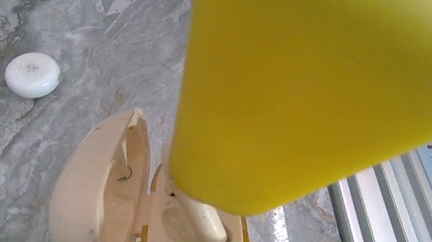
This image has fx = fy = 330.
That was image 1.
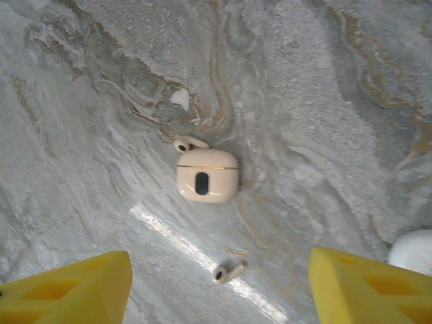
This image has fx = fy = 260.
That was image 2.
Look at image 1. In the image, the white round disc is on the left.
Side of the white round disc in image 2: right.
